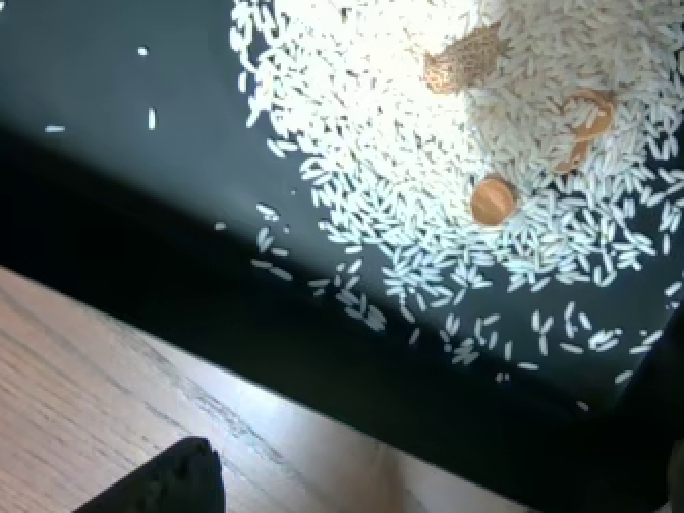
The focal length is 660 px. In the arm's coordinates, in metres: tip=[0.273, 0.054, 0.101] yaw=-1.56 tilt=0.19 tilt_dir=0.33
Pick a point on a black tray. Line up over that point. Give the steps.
Black tray: pixel (117, 247)
Spot straight below the gripper: (460, 253)
Offset right in the image ≈ -0.102 m
Offset up in the image ≈ 0.002 m
Image right, in the arm's axes = (cos(yaw), sin(yaw)) = (cos(-1.56), sin(-1.56)) = (0.011, -1.000)
Image up, in the arm's axes = (-sin(yaw), cos(yaw)) = (1.000, 0.011)
Move = offset right × image right + offset up × image up = -0.102 × (0.011, -1.000) + 0.002 × (1.000, 0.011) = (0.001, 0.102) m
New position = tip + move = (0.273, 0.054) + (0.001, 0.102) = (0.274, 0.156) m
Length of the move = √(0.001² + 0.102²) = 0.102 m
Lined up before moving (within 0.02 m)? 0.102 ≥ 0.02, so no
